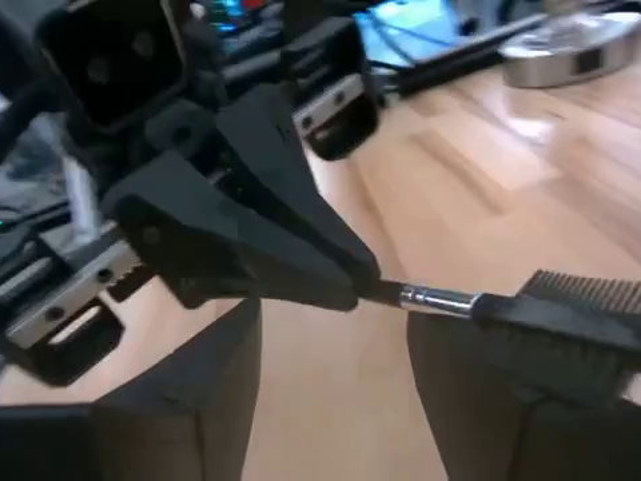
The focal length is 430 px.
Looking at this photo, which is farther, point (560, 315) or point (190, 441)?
point (560, 315)

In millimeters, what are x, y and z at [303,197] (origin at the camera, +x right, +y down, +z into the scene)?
(-5, -13, 133)

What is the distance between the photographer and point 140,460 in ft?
0.13

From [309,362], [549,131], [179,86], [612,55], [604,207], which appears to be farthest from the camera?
[612,55]

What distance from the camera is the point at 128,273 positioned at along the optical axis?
0.16 meters

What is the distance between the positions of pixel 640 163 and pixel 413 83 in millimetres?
340

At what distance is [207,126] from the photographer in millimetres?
152

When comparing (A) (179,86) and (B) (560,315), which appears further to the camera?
(A) (179,86)

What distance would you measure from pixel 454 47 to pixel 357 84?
1.645 feet

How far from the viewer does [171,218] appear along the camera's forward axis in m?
0.13

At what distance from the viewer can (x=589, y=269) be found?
0.24 m

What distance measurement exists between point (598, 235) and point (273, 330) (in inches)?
8.03

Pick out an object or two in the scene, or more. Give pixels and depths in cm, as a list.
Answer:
- makeup brush [569, 317]: 9.7 cm

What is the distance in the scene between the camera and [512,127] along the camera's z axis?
1.364 feet

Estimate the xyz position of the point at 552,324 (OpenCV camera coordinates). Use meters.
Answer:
(0.050, 0.018, 0.096)

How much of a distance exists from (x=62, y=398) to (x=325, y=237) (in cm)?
27.3

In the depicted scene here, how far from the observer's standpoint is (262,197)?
136 millimetres

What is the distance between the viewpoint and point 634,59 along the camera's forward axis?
45.1 cm
